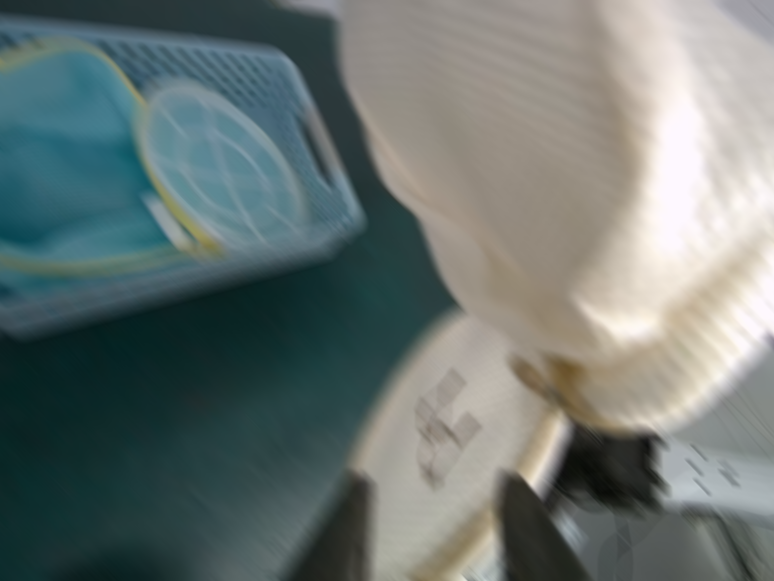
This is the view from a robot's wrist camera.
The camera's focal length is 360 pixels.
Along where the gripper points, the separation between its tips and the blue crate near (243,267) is 26.2 centimeters.
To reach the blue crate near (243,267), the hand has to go left.
